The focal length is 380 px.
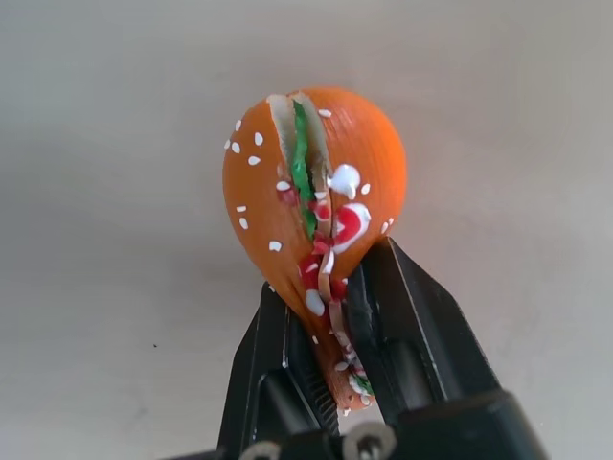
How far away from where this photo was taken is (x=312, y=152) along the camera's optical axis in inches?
2.73

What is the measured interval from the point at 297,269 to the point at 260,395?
0.02 m

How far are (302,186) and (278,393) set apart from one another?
3.7 centimetres

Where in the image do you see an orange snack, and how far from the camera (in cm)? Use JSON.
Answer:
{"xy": [311, 200], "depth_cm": 7.0}

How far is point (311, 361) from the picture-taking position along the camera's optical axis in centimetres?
7.4

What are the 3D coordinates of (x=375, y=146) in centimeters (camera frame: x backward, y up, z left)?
(-7.1, 1.6, -1.4)

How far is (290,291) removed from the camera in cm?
7.3

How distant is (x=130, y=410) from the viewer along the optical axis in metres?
0.13

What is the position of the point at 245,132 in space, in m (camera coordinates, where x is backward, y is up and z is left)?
(-0.072, 0.019, 0.011)

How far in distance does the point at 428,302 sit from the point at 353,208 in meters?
0.02

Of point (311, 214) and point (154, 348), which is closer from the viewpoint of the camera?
point (311, 214)

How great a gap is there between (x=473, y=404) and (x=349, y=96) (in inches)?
2.23

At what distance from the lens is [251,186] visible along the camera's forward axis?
0.234 ft

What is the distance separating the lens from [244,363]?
0.07 meters

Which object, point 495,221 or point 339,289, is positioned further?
point 495,221

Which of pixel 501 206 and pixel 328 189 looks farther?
pixel 501 206

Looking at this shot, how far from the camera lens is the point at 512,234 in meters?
0.11

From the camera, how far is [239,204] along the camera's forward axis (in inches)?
2.88
